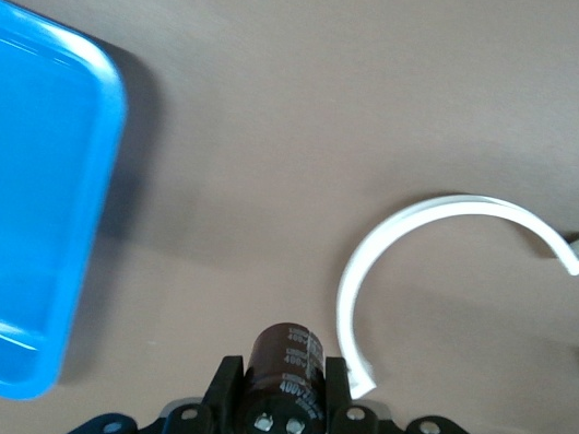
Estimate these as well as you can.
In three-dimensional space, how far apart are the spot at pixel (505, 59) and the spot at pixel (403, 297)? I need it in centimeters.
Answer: about 16.5 cm
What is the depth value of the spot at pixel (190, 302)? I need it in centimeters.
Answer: about 31.5 cm
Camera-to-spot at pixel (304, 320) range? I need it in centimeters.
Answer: about 30.8 cm
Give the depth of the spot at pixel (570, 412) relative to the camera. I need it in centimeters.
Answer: about 30.1 cm
